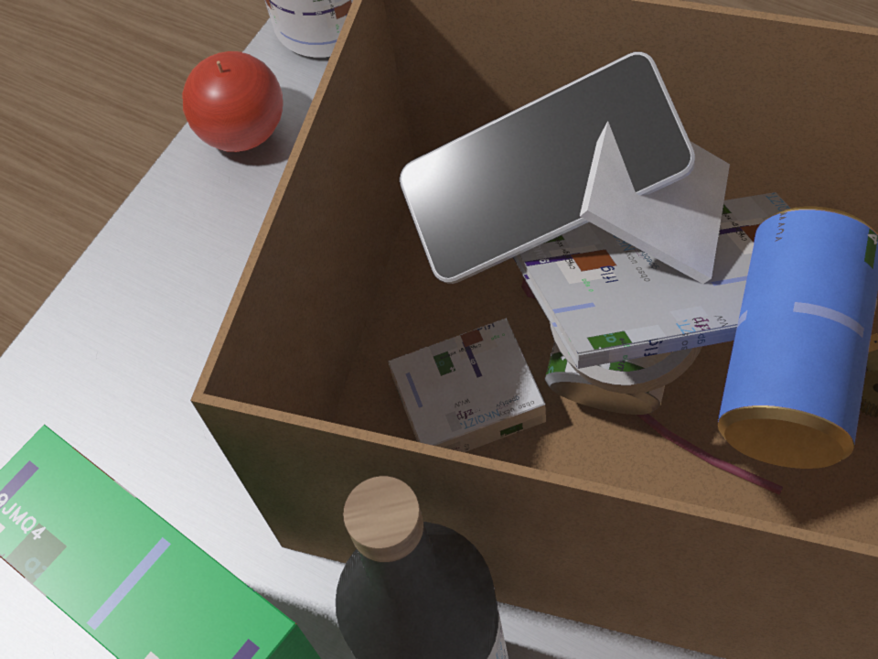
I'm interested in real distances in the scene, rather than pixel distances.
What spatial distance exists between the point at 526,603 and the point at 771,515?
164mm

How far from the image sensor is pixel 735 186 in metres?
0.847

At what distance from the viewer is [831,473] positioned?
80.4cm

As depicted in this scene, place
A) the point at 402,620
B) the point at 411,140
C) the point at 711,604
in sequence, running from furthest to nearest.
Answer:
the point at 411,140, the point at 711,604, the point at 402,620

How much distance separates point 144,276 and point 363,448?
14.63 inches

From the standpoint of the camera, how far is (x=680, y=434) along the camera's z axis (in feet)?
2.713

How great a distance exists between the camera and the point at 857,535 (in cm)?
78.3

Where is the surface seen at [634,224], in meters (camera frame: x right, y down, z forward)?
(0.105, -0.056, 0.685)

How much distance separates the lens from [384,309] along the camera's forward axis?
893 millimetres

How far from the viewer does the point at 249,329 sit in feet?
2.206

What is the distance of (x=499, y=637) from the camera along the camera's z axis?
64.2cm

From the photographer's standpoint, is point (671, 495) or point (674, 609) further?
point (671, 495)

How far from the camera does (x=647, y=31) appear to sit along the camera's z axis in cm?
74.2

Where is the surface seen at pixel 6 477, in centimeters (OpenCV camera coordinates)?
(-21.4, 7.3, 63.1)

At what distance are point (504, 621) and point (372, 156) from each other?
306 mm

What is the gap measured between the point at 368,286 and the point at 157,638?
13.66 inches

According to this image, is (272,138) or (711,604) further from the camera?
(272,138)
